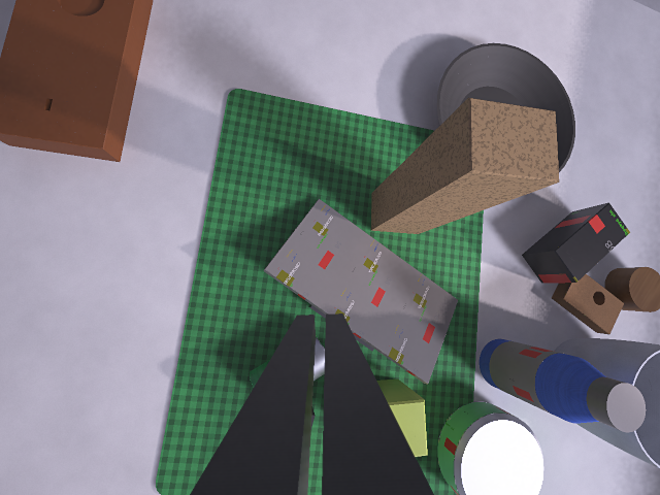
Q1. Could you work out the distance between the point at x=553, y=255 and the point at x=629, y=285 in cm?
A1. 10.4

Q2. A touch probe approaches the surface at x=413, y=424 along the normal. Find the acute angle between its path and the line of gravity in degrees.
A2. 0

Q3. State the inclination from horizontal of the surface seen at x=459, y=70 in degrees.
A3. 36

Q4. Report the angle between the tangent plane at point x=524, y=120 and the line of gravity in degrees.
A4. 90

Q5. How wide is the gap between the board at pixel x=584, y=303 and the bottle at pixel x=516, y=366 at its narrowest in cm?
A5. 6.7

